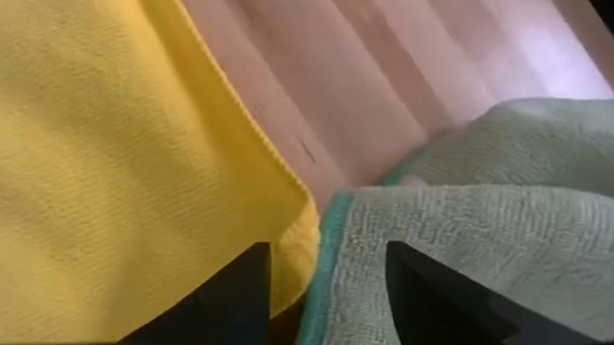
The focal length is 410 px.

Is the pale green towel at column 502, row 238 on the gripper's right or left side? right
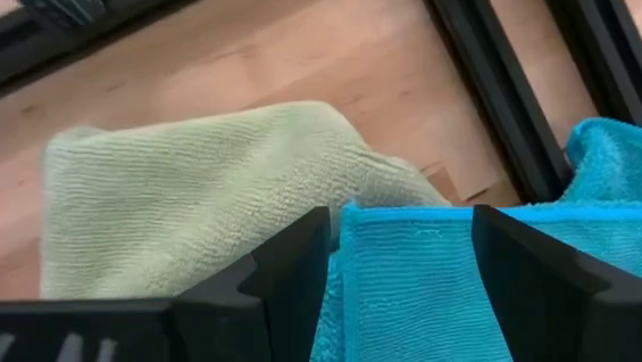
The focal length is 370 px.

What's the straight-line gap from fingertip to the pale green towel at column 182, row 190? 9.5cm
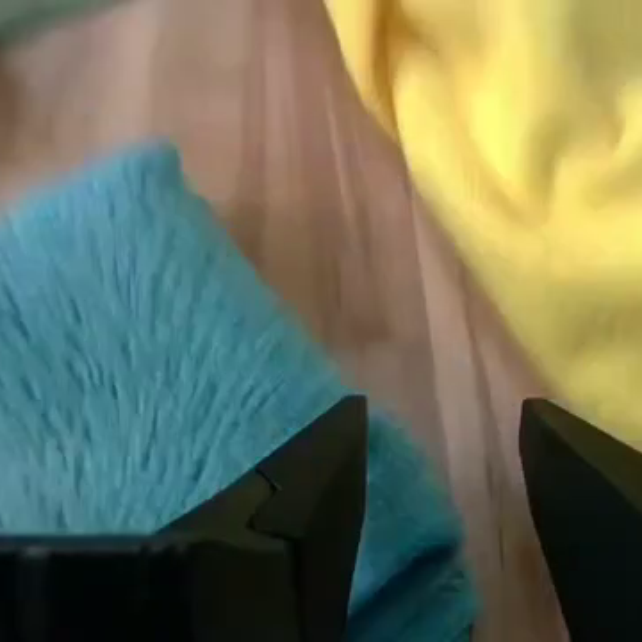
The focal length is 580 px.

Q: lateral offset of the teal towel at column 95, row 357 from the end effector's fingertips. 7.8cm left
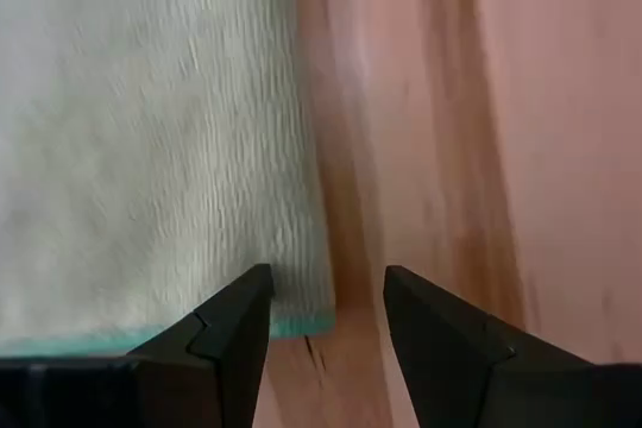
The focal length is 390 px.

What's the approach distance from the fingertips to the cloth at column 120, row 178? 2.3cm
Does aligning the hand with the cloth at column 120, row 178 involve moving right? no
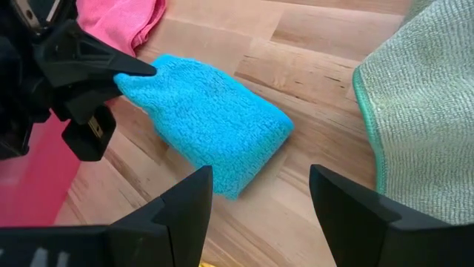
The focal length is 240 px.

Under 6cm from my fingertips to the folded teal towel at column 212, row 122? no
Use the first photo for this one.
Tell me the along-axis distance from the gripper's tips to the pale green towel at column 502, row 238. 1.1cm
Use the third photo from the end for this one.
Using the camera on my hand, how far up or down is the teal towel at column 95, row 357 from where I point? 0.5cm up
